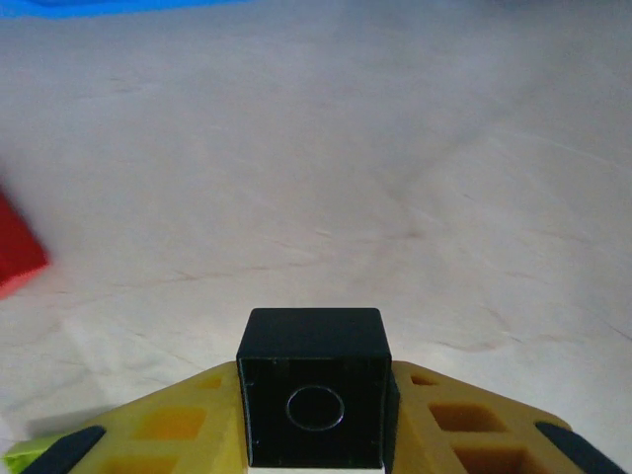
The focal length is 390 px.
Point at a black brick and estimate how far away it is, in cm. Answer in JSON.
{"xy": [314, 396], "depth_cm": 7.9}
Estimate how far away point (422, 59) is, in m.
0.13
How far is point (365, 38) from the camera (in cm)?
13.4
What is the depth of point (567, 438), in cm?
5.8
